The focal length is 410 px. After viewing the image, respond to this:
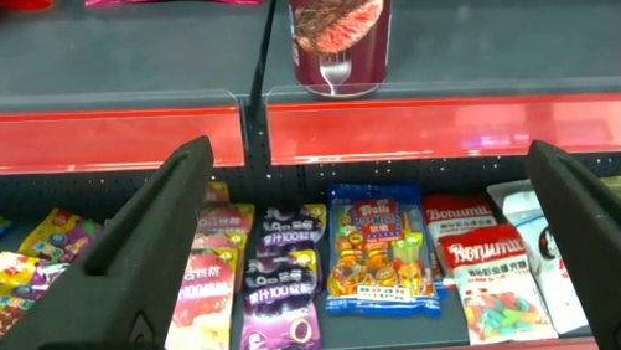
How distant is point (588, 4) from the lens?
0.376 meters

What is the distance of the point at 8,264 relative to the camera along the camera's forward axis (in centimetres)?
68.8

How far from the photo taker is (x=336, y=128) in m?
0.267

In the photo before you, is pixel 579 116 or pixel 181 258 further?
pixel 579 116

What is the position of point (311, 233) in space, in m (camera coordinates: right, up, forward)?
(0.003, -0.096, 0.666)

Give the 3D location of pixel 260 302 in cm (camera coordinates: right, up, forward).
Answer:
(-7.0, -18.1, 58.9)

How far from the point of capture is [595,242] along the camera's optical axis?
0.088 metres

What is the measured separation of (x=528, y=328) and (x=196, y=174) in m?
0.590

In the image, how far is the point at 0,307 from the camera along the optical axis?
0.648 m

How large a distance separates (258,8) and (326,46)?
174 millimetres

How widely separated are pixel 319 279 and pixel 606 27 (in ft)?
1.537

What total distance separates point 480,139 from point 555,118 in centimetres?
5.4

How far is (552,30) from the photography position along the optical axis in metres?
0.335

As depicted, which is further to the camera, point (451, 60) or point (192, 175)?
point (451, 60)

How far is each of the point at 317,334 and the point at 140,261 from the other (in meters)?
0.514

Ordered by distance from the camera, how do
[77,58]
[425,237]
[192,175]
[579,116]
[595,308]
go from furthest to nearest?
[425,237] → [77,58] → [579,116] → [192,175] → [595,308]

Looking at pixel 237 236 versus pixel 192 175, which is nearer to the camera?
pixel 192 175

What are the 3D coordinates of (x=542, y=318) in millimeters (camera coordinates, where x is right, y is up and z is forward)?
(329, -204, 554)

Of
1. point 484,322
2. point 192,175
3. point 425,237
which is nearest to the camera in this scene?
point 192,175

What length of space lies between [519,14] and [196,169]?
36.7cm

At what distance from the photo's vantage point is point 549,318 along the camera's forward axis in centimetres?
55.9

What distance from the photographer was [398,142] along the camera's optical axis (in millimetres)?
270

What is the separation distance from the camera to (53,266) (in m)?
0.666
